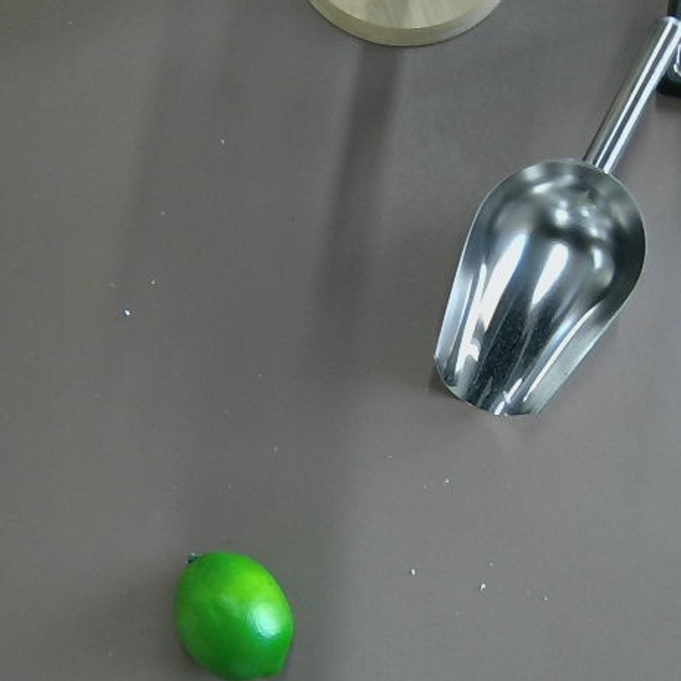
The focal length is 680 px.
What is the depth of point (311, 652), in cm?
38.4
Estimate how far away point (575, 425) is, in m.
0.40
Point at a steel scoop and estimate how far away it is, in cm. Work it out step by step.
Location: (552, 261)
Endpoints: (507, 178), (644, 246)
Size in pixels = √((644 − 507)² + (246 − 178)²) = 153 px
Physical size ≈ 8.5 cm
Depth = focal length × physical size ÷ size in pixels = 680 × 8.5 ÷ 153 = 37.8 cm
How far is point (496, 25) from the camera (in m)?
0.43
